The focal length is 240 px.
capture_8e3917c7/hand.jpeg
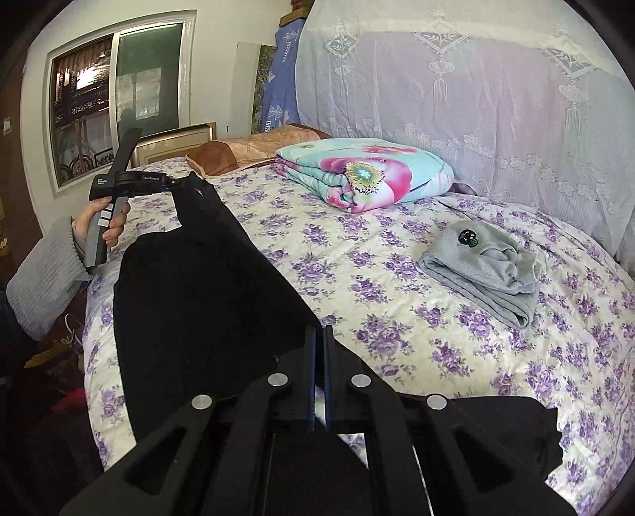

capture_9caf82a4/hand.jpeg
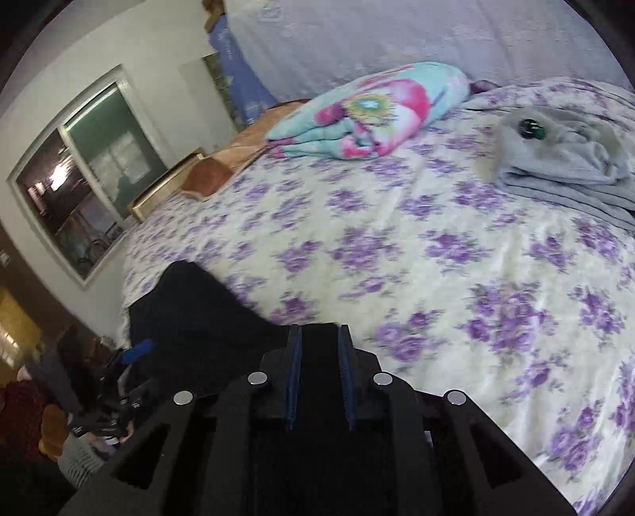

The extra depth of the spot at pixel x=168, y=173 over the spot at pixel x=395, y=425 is 127.0cm.
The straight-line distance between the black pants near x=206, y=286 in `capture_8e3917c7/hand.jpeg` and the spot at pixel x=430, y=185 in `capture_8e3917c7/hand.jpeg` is 62.4cm.
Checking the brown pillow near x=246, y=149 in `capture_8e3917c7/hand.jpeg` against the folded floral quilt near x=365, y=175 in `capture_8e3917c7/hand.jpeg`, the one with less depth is the folded floral quilt.
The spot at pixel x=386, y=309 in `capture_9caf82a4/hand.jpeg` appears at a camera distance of 19.4cm.
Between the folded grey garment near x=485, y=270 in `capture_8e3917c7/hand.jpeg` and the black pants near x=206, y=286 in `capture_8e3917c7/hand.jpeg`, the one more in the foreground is the black pants.
